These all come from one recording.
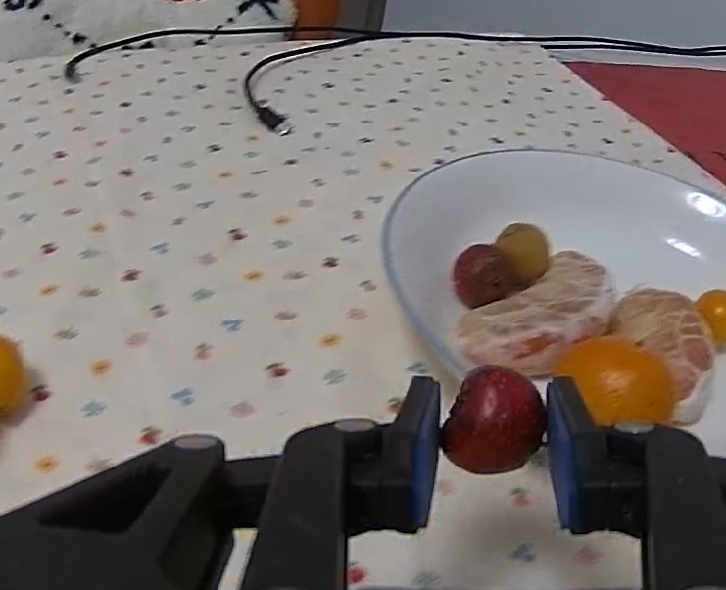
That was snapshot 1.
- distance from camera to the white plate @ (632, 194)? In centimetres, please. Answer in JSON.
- {"answer_cm": 34.8}
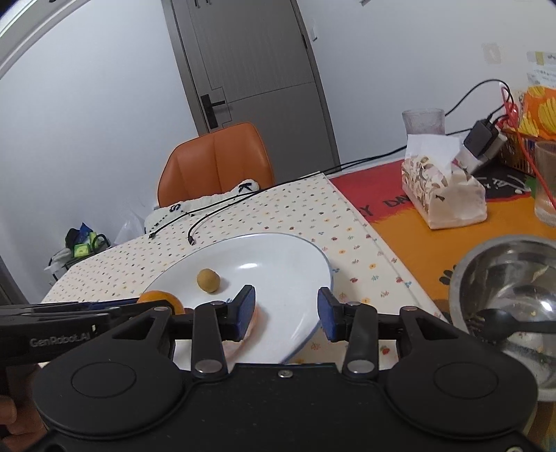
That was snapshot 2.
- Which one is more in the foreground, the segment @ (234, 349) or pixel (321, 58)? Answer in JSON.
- {"answer": "segment @ (234, 349)"}
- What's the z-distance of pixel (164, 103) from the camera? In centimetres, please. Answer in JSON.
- {"answer_cm": 143.2}
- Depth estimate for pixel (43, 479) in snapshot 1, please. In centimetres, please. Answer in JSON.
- {"answer_cm": 21.2}
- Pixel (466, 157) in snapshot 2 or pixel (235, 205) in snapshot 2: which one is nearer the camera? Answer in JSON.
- {"answer": "pixel (466, 157) in snapshot 2"}
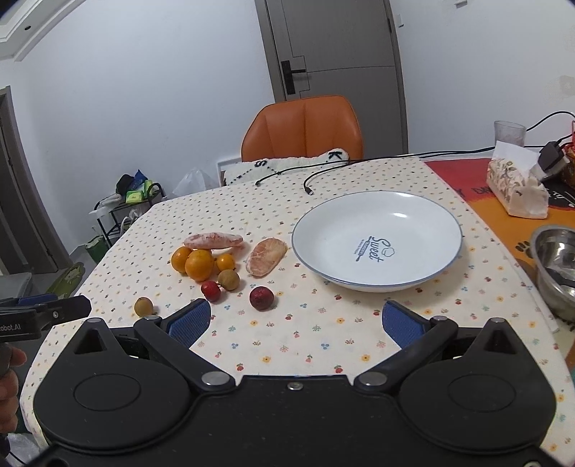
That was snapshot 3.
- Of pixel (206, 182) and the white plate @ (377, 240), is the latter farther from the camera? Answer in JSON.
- {"answer": false}
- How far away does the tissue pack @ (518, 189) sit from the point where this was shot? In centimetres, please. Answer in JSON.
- {"answer_cm": 30.9}
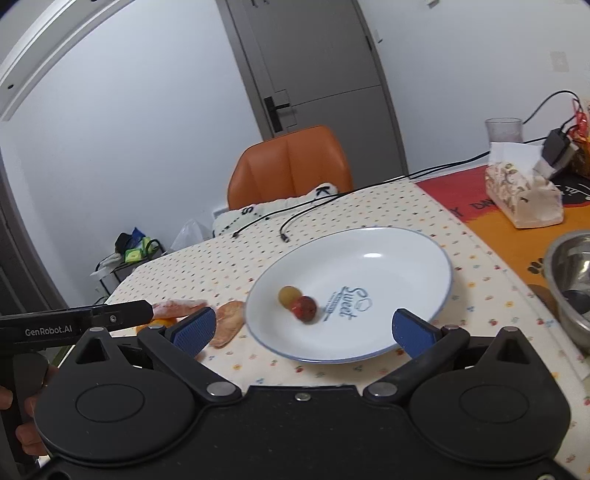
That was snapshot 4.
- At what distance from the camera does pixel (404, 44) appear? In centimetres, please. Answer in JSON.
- {"answer_cm": 106.3}
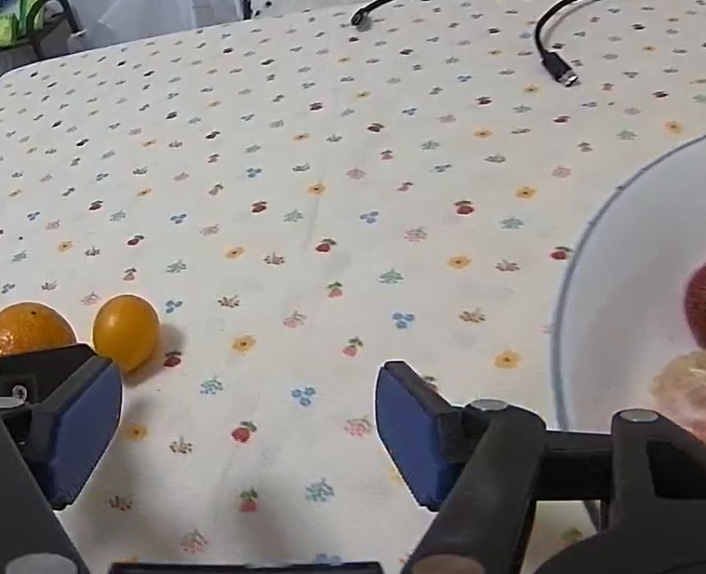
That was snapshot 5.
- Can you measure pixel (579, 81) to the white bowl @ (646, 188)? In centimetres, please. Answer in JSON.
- {"answer_cm": 14.8}
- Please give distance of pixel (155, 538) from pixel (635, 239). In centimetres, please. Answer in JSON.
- {"answer_cm": 16.1}
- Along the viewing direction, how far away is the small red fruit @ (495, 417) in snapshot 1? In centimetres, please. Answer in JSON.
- {"answer_cm": 13.8}
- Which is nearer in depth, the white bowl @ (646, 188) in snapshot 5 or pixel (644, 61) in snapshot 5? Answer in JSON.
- {"answer": "white bowl @ (646, 188) in snapshot 5"}
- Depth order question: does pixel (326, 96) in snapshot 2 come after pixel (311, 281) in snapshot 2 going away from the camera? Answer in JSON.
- {"answer": true}
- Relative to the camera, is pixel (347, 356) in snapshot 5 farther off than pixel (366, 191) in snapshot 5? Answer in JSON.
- {"answer": false}
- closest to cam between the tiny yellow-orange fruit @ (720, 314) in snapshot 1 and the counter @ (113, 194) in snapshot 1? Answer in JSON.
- {"answer": "tiny yellow-orange fruit"}
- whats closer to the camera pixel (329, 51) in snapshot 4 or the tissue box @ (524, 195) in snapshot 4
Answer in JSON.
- {"answer": "tissue box @ (524, 195) in snapshot 4"}
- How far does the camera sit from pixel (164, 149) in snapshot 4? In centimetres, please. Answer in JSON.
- {"answer_cm": 164.0}
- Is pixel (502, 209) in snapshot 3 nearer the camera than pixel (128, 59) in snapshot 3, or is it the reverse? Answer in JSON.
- {"answer": "pixel (502, 209) in snapshot 3"}
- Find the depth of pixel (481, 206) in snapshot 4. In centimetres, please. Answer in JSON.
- {"answer_cm": 37.4}
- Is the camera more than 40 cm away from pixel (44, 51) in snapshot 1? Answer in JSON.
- {"answer": true}
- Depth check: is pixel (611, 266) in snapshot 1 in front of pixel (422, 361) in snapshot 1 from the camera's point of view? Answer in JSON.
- {"answer": false}
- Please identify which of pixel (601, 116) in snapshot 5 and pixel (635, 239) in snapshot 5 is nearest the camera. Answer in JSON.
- {"answer": "pixel (635, 239) in snapshot 5"}
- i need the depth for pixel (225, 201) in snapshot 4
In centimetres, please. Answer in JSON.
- {"answer_cm": 182.3}
